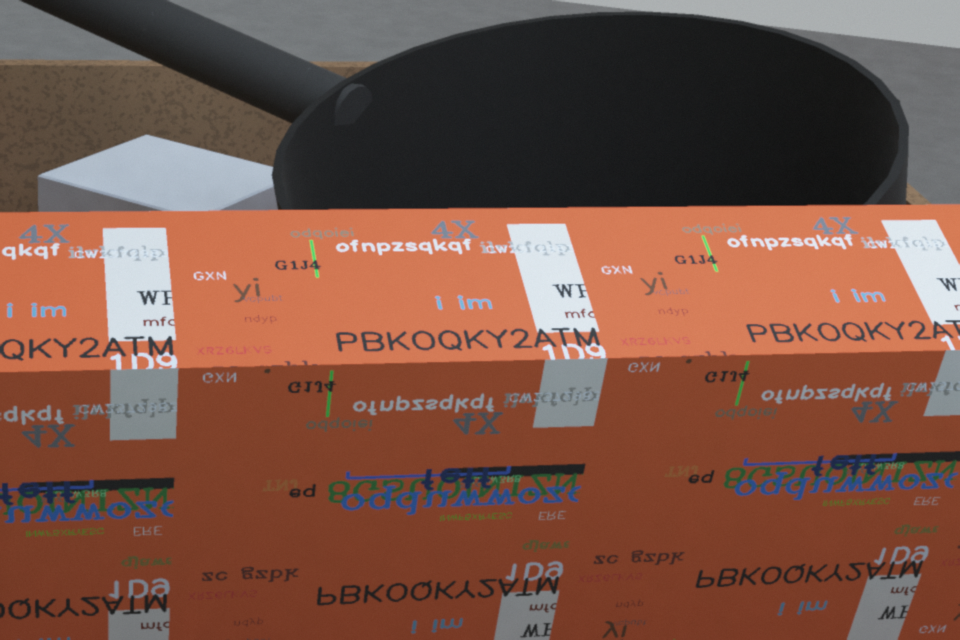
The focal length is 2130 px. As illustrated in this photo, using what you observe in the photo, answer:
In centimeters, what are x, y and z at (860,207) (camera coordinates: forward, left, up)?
(55.2, -9.9, 2.9)

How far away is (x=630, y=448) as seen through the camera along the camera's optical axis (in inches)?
20.27

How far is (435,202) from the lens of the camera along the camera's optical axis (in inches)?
30.33

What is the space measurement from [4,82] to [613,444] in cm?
50.0

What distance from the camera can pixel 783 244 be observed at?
0.536 m

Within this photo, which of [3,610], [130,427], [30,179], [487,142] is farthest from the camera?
[30,179]

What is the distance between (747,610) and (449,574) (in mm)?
85

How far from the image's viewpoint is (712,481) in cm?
52.7

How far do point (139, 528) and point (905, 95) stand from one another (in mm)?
4405

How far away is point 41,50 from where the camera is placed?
465.5 centimetres

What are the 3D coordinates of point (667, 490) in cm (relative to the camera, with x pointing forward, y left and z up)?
(52.7, -4.6, -4.2)

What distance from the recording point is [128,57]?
464.7 cm

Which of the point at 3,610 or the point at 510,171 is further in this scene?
the point at 510,171

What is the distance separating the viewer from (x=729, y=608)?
0.561 m

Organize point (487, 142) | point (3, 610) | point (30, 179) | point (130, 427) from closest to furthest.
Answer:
point (130, 427) < point (3, 610) < point (487, 142) < point (30, 179)

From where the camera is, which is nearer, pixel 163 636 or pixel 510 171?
pixel 163 636

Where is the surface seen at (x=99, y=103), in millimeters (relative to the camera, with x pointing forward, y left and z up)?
(943, 169, 96)

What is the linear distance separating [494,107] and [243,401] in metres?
0.303

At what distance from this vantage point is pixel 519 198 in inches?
30.92

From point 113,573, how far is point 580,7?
4876 millimetres

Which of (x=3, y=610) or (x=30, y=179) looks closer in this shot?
(x=3, y=610)

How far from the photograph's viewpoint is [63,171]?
0.857 m

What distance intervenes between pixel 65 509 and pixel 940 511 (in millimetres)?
222
